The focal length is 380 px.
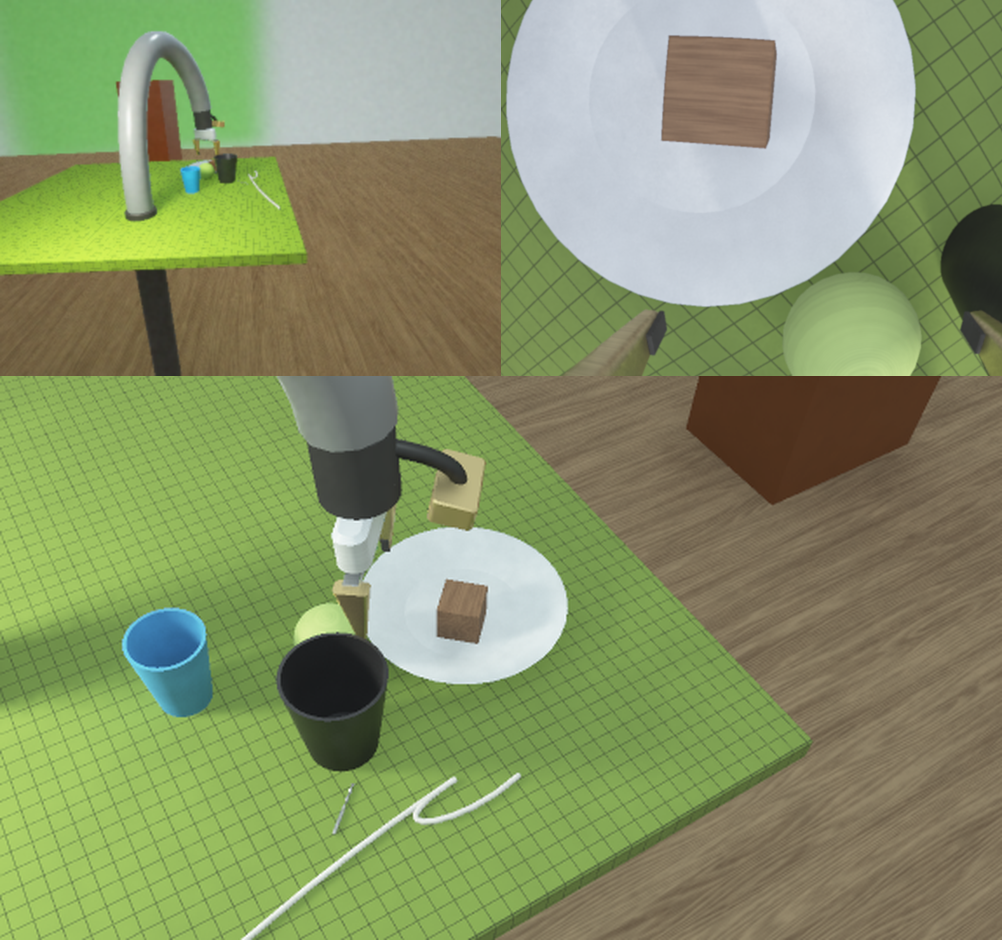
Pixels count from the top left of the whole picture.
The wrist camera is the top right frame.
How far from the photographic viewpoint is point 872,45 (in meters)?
0.16

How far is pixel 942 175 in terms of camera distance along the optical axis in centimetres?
18.2

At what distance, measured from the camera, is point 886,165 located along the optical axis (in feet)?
0.54

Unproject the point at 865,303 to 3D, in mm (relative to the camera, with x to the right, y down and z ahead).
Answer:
(46, 48, 148)

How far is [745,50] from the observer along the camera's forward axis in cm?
13.5

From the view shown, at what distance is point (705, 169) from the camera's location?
187mm

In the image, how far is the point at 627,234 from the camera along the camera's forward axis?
7.48 inches

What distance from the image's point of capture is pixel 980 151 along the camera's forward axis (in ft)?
0.58

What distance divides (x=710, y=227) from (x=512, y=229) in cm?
13.2

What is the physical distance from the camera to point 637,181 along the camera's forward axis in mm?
192

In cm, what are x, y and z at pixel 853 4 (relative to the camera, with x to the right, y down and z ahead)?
(4.4, -8.2, 15.4)

